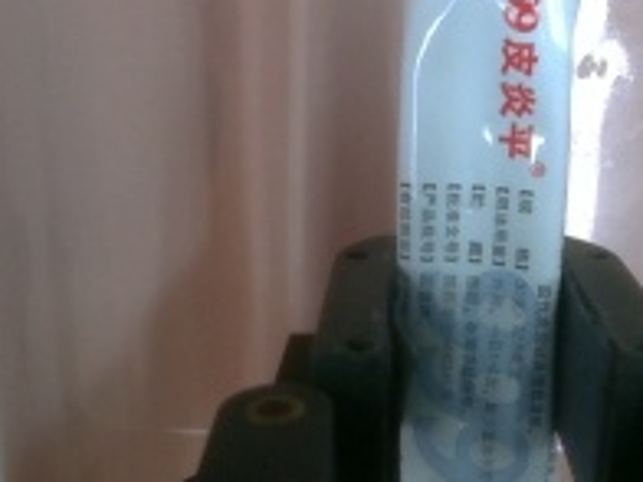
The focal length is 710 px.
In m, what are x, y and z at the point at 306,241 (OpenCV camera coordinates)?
(-0.003, 0.000, 0.186)

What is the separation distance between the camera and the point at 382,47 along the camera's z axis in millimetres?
169

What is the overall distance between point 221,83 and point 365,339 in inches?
4.49

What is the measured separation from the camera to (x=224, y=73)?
0.574 ft

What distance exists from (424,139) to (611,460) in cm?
4.3

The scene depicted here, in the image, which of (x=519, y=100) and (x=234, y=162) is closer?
(x=519, y=100)

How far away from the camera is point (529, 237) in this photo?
0.279 ft

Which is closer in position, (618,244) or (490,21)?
(490,21)

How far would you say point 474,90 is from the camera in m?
0.08

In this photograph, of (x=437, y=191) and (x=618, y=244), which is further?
(x=618, y=244)

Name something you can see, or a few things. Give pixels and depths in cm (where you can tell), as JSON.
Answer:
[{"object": "pink inner wall", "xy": [168, 100]}, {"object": "white ointment tube", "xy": [477, 260], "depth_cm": 8.6}]

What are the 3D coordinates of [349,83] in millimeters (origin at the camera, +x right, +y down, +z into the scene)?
(7, -38, 173)

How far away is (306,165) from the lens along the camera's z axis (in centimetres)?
18.0

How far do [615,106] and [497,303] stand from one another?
0.10m

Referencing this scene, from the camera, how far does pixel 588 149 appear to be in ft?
0.56

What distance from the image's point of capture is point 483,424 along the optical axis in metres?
0.09

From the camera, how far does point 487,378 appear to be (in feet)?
0.29
